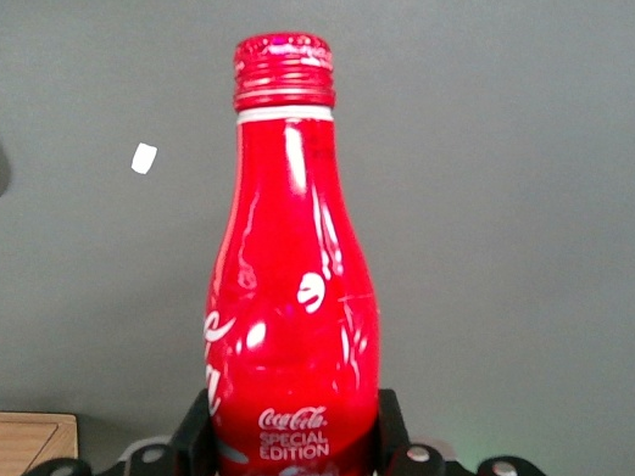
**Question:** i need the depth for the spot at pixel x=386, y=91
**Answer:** 19.0 inches

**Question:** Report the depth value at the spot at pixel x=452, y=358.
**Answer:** 22.6 inches

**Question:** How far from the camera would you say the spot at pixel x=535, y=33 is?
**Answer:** 19.0 inches

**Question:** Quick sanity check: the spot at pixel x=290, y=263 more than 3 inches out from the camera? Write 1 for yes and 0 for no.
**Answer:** 1

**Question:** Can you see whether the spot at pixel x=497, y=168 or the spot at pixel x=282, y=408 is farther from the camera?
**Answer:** the spot at pixel x=497, y=168

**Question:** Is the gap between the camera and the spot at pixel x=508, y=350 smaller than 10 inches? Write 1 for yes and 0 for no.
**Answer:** 0

